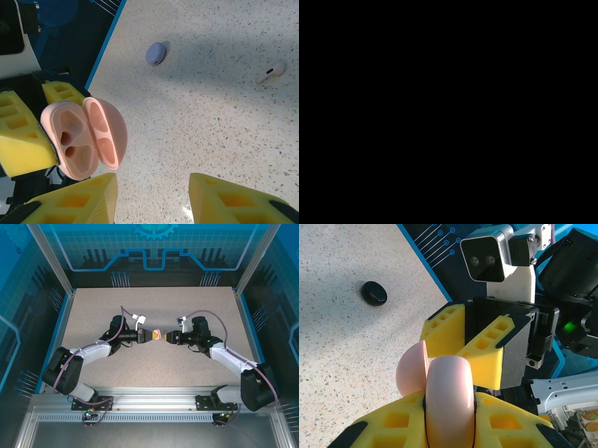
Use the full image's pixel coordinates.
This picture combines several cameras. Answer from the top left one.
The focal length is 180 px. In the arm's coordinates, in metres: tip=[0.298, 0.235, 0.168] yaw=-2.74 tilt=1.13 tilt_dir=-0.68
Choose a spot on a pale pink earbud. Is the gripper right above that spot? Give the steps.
Pale pink earbud: at (271, 73)
Spot straight below the gripper: (258, 193)
Offset right in the image ≈ 0.049 m
Offset up in the image ≈ 0.123 m
Image right, in the arm's axes = (cos(yaw), sin(yaw)) = (cos(-2.74), sin(-2.74)) = (-0.920, -0.391)
Image up, in the arm's axes = (-sin(yaw), cos(yaw)) = (0.391, -0.920)
Move = offset right · image right + offset up · image up = 0.049 · (-0.920, -0.391) + 0.123 · (0.391, -0.920) = (0.003, -0.132) m
New position = tip + move = (0.298, 0.235) + (0.003, -0.132) = (0.301, 0.103) m
Distance to move = √(0.003² + (-0.132)²) = 0.132 m
Lined up (within 0.02 m)? 0.132 ≥ 0.02, so no
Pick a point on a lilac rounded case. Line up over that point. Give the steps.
Lilac rounded case: at (155, 53)
Spot straight below the gripper: (258, 193)
Offset right in the image ≈ -0.122 m
Offset up in the image ≈ 0.269 m
Image right, in the arm's axes = (cos(yaw), sin(yaw)) = (cos(-2.74), sin(-2.74)) = (-0.920, -0.391)
Image up, in the arm's axes = (-sin(yaw), cos(yaw)) = (0.391, -0.920)
Move = offset right · image right + offset up · image up = -0.122 · (-0.920, -0.391) + 0.269 · (0.391, -0.920) = (0.217, -0.200) m
New position = tip + move = (0.298, 0.235) + (0.217, -0.200) = (0.515, 0.035) m
Distance to move = √(0.217² + (-0.200)²) = 0.295 m
Lined up before moving (within 0.02 m)? 0.295 ≥ 0.02, so no
